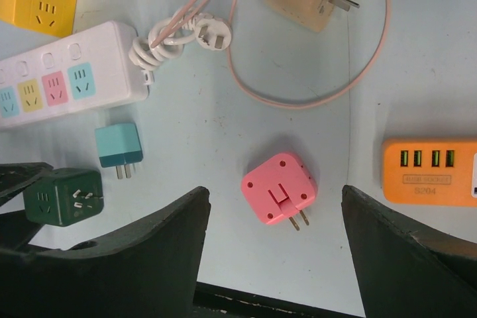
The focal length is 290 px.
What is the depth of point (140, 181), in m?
0.34
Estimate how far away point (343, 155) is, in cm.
26.1
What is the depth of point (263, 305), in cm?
31.7
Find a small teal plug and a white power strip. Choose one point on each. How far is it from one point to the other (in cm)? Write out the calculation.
Small teal plug: pixel (118, 145), depth ≈ 30.6 cm
White power strip: pixel (75, 75), depth ≈ 30.3 cm
Difference across the image ≈ 8.7 cm
Depth difference = 30.6 − 30.3 = 0.3 cm
Straight-line distance = √(difference across the image² + depth difference²) = √(8.7² + 0.3²) = 8.7 cm
